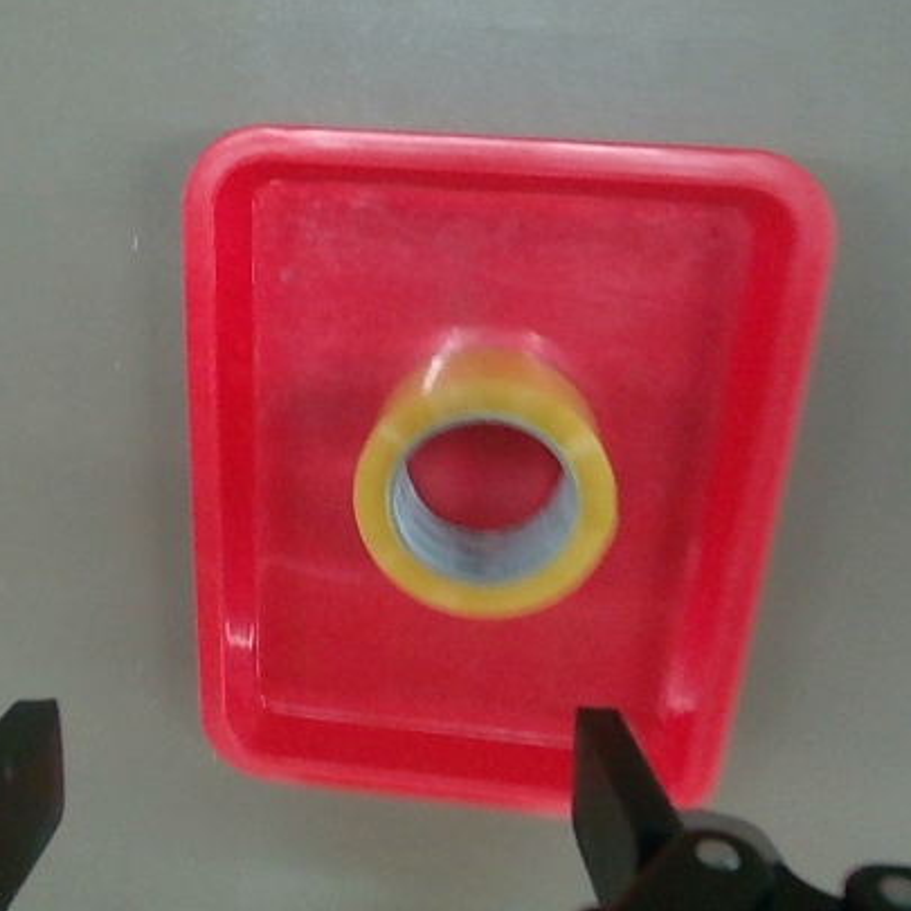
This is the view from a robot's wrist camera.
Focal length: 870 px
Would a 41 centimeters advance of the TCP along its approach vector fall short of the red tray at pixel (664, 266)?
A. Yes
B. No
-> B
In the wrist cam view, is the red tray at pixel (664, 266) up or down from where the gripper points, and by how much?
A. down 9.7 centimeters
B. up 9.7 centimeters
-> B
How far must I translate sideways so my jaws align with the red tray at pixel (664, 266)?
A. right 13.6 centimeters
B. left 13.6 centimeters
-> A
fingertips—the tape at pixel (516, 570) distance?
A. 62.8 centimeters
B. 14.6 centimeters
C. 38.6 centimeters
D. 23.8 centimeters
-> D
